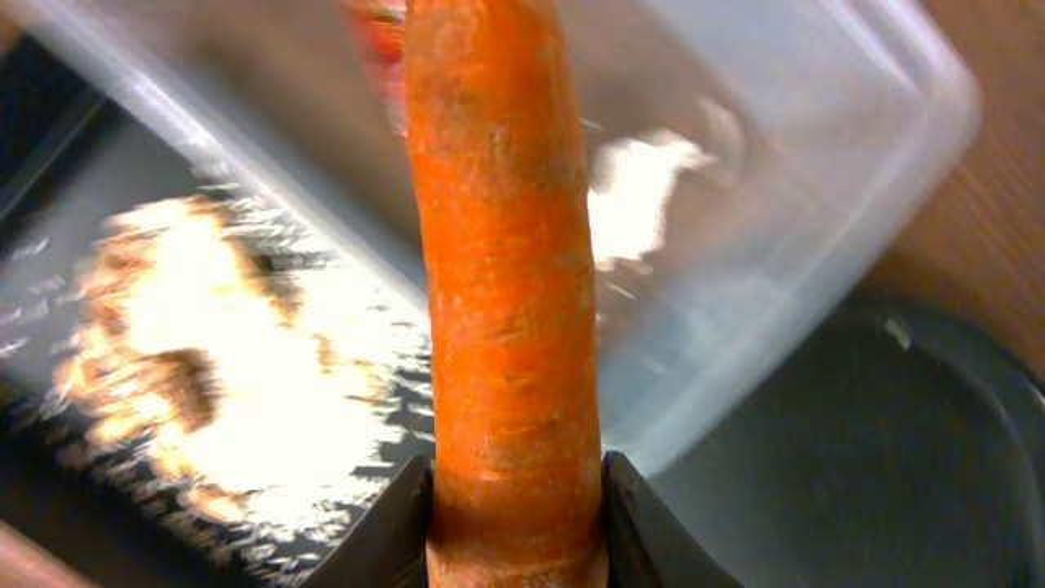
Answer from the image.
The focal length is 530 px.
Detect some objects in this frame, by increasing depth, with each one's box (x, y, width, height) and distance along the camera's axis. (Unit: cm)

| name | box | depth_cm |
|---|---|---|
| clear plastic container | [41, 0, 937, 475] | 23.5 |
| black tray | [0, 39, 433, 547] | 23.6 |
| white and brown food | [56, 196, 331, 325] | 25.0 |

